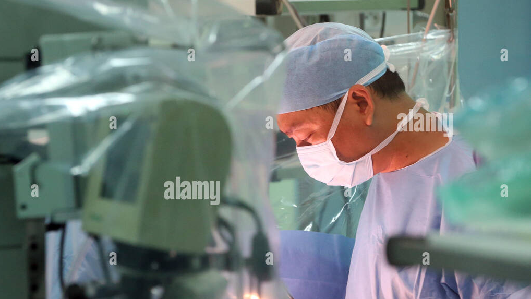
What's your best estimate of how long the white face mask is?
Answer:
About 0.7 ft
is the blue surgical cap thinner than 0.9 ft across
Reply YES or NO.
Answer:
YES
Depth estimate for the surgeon, please.
Answer:
About 5.3 ft
What depth would a depth sensor at the camera report for the white face mask?
Answer:
About 5.2 ft
How far is the surgeon at pixel [402, 186] from the white face mask at pixel [334, 166]?
Answer:
About 0.4 ft
